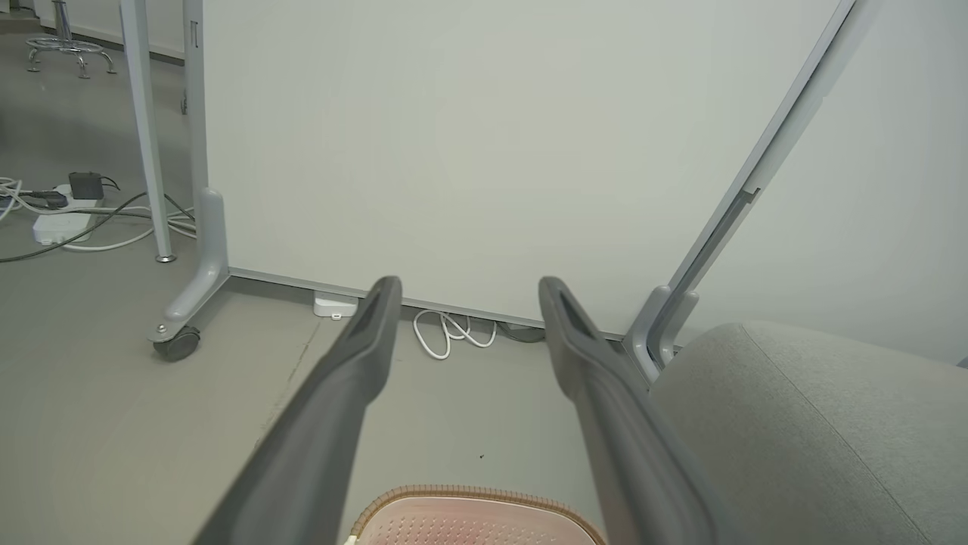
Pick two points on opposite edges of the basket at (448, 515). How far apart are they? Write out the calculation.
True size ≈ 24.3 cm
Opposite edges: (361, 515), (578, 515)
Size in the image = 578 - 361 = 217 px
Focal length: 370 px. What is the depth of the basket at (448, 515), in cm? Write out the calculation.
Depth = focal length · true size / size in the image = 370 · 24.3 / 217 = 41.4 cm
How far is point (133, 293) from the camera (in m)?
0.70
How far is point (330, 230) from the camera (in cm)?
70.7
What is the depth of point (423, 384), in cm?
71.7
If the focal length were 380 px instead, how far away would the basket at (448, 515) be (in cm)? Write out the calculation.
Depth = focal length · true size / size in the image = 380 · 24.3 / 217 = 42.6 cm
